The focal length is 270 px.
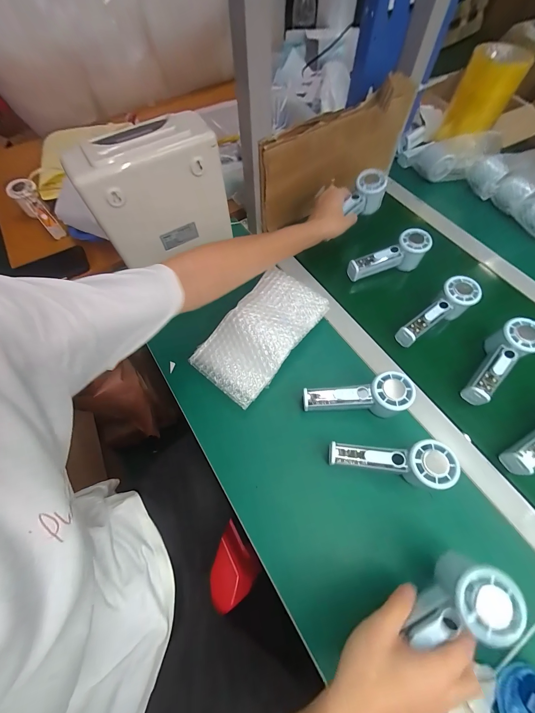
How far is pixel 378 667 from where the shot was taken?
0.786 ft

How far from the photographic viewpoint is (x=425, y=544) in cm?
35.8

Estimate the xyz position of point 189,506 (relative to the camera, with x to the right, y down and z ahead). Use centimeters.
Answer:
(-12.0, 23.1, 42.2)

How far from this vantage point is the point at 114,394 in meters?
0.91

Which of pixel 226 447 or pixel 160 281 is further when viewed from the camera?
pixel 226 447

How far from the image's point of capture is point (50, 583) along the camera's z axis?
234 mm

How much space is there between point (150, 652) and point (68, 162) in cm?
61.7

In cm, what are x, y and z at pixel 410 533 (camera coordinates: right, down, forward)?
(19.4, 23.9, 37.1)

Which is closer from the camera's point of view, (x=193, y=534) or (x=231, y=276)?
(x=231, y=276)

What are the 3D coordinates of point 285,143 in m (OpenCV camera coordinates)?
(0.029, -0.352, 0.454)

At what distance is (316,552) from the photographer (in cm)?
39.6

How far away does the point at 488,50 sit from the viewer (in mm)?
558

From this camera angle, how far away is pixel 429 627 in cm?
26.6

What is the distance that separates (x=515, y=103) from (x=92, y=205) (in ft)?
6.91

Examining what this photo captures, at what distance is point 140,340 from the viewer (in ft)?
1.02

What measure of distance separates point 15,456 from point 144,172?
0.34m

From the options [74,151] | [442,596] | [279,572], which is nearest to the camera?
[442,596]

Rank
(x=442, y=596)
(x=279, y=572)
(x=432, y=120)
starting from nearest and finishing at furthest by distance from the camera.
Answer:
(x=442, y=596), (x=279, y=572), (x=432, y=120)

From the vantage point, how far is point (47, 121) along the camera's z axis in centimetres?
77.6

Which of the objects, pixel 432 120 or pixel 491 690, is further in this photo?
pixel 432 120

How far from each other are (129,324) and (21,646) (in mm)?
268

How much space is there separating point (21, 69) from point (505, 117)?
203.8 cm

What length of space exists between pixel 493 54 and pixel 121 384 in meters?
1.22
